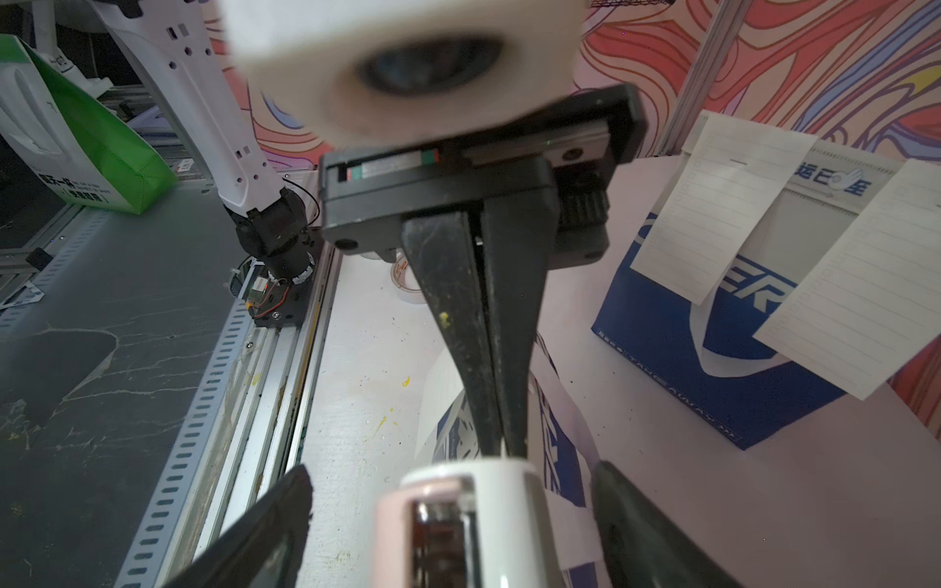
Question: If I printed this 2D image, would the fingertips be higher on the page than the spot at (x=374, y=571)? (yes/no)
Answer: yes

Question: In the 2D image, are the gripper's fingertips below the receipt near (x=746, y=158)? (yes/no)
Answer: yes

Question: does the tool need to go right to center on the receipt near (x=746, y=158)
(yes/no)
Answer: yes

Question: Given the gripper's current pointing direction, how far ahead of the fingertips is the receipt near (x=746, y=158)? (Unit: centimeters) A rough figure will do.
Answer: about 23cm

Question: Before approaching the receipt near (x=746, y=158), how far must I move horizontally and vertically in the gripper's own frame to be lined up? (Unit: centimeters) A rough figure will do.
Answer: right: 24cm / up: 6cm

